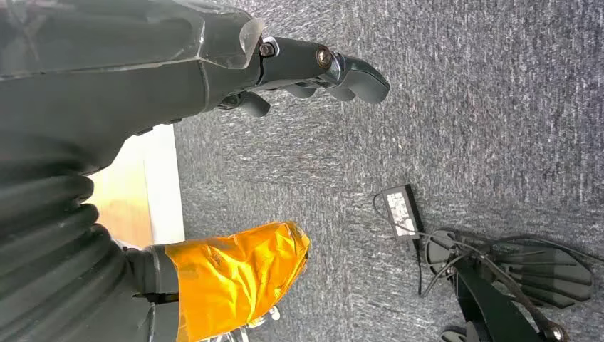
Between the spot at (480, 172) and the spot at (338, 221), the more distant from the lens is the spot at (338, 221).
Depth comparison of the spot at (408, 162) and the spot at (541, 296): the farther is the spot at (408, 162).
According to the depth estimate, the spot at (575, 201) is 45 cm from the camera.
